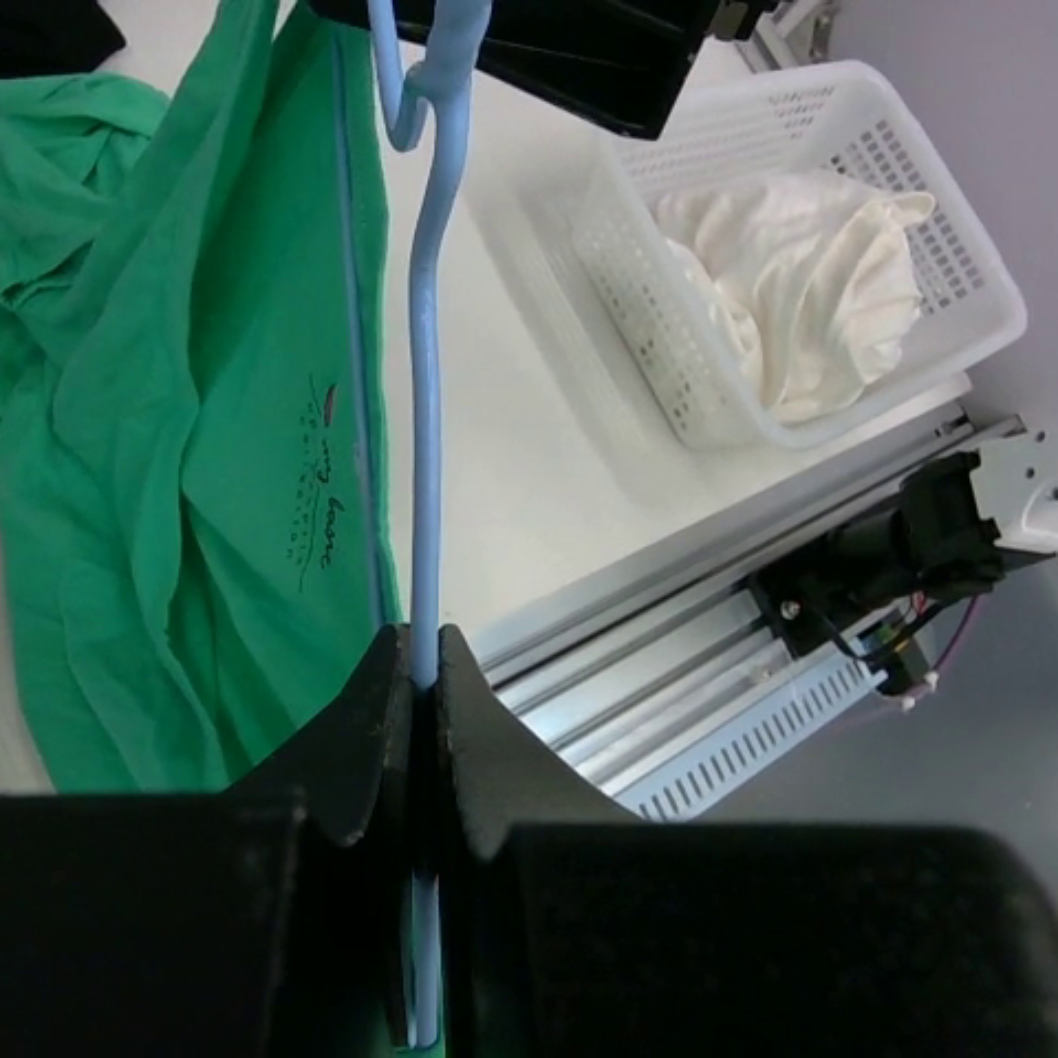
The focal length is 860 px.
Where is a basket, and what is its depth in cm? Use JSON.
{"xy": [832, 115], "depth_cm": 72.4}
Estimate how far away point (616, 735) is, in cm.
54.4
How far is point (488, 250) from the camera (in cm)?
63.0
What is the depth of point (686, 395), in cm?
61.0
